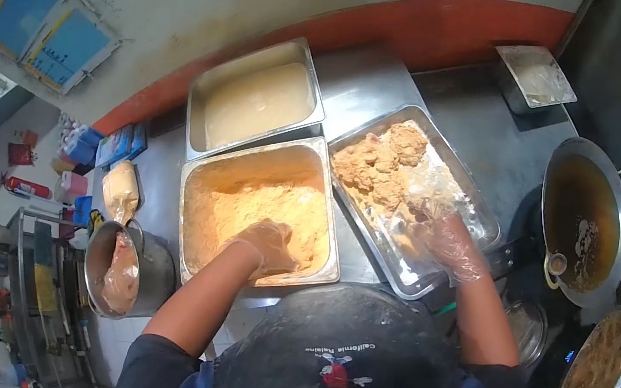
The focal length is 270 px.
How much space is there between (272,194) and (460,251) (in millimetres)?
422

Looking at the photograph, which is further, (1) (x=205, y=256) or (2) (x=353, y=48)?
(2) (x=353, y=48)

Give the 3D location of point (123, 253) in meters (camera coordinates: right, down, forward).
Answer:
(-0.460, 0.140, 0.522)

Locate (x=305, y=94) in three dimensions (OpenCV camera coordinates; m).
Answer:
(-0.012, -0.234, 0.598)

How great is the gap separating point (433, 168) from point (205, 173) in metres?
0.522

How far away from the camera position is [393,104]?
636 millimetres

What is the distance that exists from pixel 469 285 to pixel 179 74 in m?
0.841

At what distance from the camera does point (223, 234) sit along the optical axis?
626mm

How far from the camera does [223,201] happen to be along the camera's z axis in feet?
2.096

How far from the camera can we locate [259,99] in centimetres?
61.5

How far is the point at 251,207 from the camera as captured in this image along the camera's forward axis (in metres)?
0.630

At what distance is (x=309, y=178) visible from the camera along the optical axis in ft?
2.036

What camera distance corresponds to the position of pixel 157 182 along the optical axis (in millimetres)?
752

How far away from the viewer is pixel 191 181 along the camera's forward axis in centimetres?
54.3

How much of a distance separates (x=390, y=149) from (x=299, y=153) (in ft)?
0.675

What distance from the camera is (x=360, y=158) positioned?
581 millimetres

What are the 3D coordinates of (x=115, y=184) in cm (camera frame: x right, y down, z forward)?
(-61.3, -3.4, 67.2)

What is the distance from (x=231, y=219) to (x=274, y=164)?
190mm

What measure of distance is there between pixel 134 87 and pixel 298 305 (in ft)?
2.470
